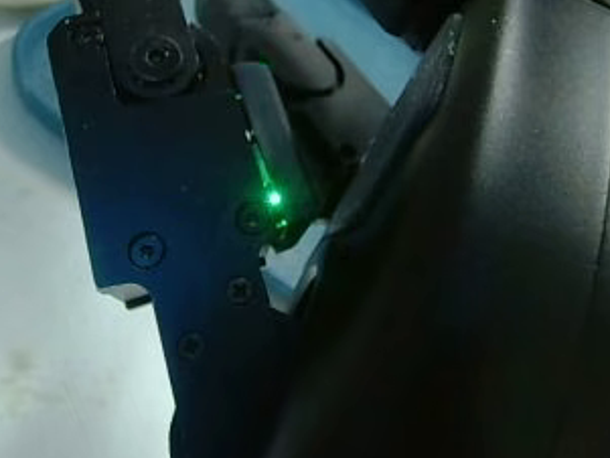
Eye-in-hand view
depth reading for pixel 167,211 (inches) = 3.1
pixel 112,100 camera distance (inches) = 3.1
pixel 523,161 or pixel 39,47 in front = pixel 523,161
